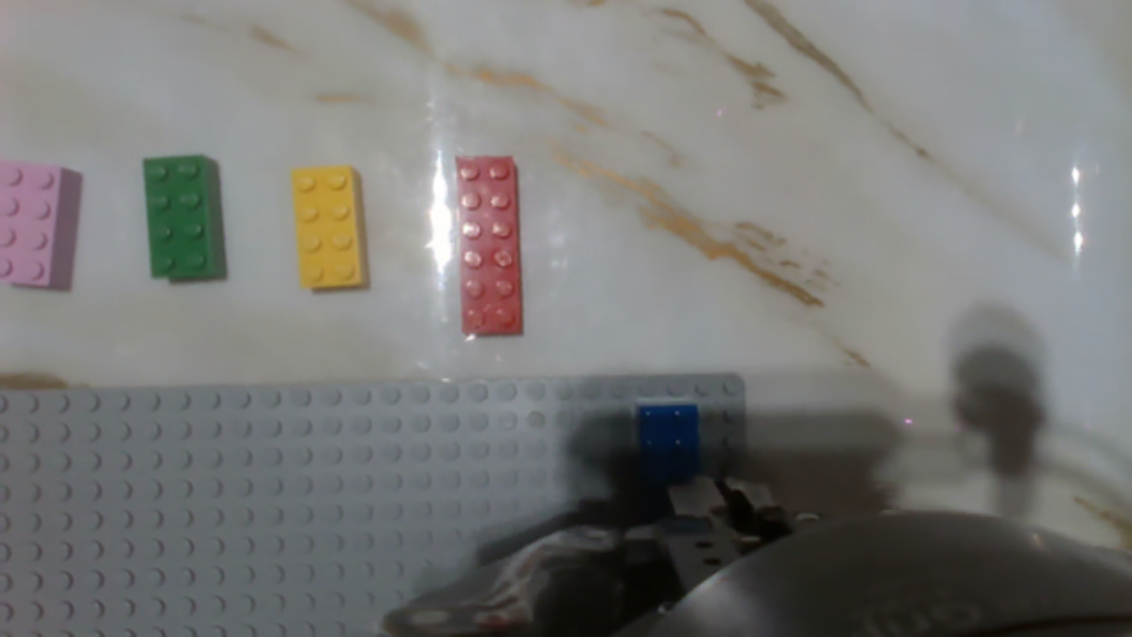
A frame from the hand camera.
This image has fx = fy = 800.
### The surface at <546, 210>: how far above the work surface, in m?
It's 0.000 metres up.

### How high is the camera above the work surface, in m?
The camera is at 0.226 metres.

